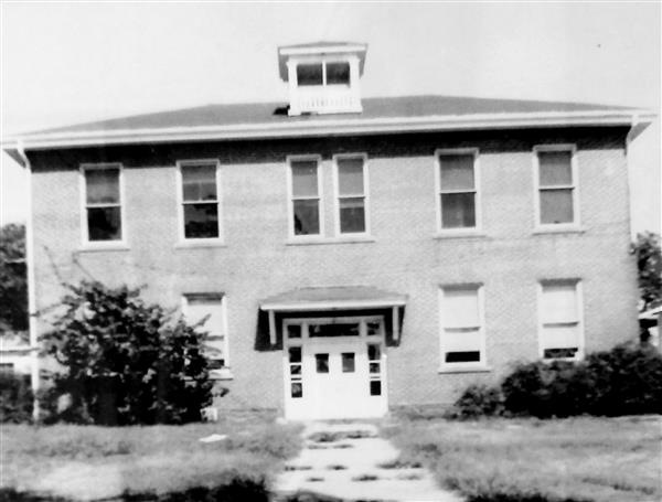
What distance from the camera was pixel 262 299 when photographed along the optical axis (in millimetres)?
15156

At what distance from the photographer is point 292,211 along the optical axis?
15.4 metres

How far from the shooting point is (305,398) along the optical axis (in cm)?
1530

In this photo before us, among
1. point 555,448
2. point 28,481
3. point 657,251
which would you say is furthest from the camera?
point 657,251

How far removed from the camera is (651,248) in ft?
93.3

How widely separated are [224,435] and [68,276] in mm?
5465

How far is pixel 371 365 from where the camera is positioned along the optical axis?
15.4 m

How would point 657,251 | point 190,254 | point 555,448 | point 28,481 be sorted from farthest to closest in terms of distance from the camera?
1. point 657,251
2. point 190,254
3. point 555,448
4. point 28,481

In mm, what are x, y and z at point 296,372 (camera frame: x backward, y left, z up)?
(-15367, 732, -2557)

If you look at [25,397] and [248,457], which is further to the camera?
[25,397]

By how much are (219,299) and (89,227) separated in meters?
3.19

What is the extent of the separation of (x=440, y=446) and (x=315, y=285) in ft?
18.1

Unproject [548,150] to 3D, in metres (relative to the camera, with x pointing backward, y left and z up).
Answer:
(-15.30, -4.57, 2.11)

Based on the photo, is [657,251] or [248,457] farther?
[657,251]

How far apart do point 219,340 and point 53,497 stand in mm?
7595

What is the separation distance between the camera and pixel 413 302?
15.2 m

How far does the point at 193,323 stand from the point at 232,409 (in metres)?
1.96

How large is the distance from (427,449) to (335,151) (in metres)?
7.09

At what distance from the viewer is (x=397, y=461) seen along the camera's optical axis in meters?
9.47

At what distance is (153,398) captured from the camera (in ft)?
44.3

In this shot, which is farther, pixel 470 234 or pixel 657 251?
pixel 657 251

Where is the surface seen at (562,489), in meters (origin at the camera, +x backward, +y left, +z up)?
(-7.69, -2.44, -2.51)

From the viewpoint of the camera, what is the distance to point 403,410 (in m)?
15.1
